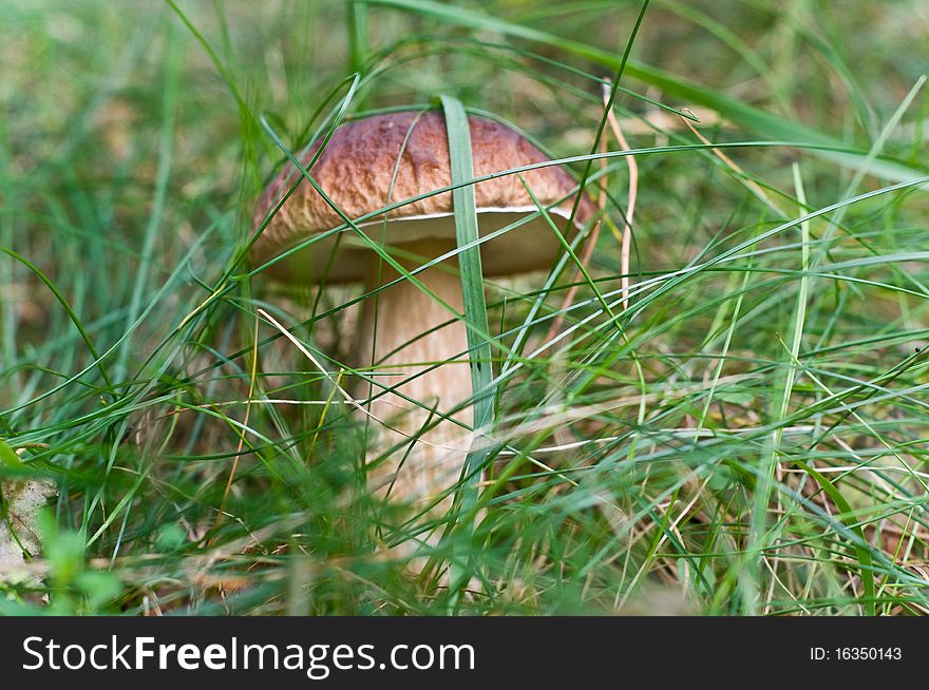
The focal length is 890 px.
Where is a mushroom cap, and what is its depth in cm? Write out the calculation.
Pixel: (422, 218)
Opposite edges: (254, 215), (574, 184)
Apparent size = √((574 - 254)² + (215 - 184)²) = 321 px
Physical size ≈ 8.7 cm
Depth = focal length × physical size / apparent size = 890 × 8.7 / 321 = 24.1 cm
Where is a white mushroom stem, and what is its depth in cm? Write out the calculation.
Pixel: (406, 356)
Opposite edges: (413, 244), (419, 499)
Apparent size = √((419 - 413)² + (499 - 244)²) = 255 px
Physical size ≈ 7.6 cm
Depth = focal length × physical size / apparent size = 890 × 7.6 / 255 = 26.5 cm
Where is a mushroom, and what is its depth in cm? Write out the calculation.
Pixel: (413, 241)
Opposite edges: (410, 500), (419, 111)
Apparent size = √((419 - 410)² + (500 - 111)²) = 389 px
Physical size ≈ 10.8 cm
Depth = focal length × physical size / apparent size = 890 × 10.8 / 389 = 24.7 cm
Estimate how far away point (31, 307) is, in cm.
35.9
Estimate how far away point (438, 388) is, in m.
0.267
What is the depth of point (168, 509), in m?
0.228
